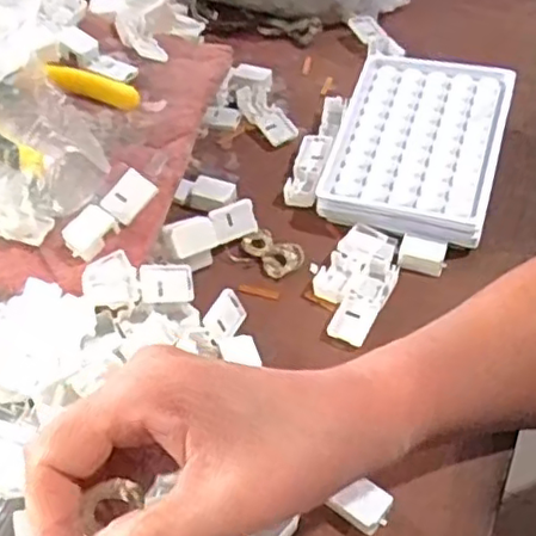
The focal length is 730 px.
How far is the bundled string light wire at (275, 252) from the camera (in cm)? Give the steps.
Endpoints: (253, 232), (294, 272)
Actual span ≈ 3.3 cm
Span in the image = √((294 - 253)² + (272 - 232)²) = 57 px
Depth = focal length × actual span / span in the image = 730 × 3.3 / 57 = 42.3 cm
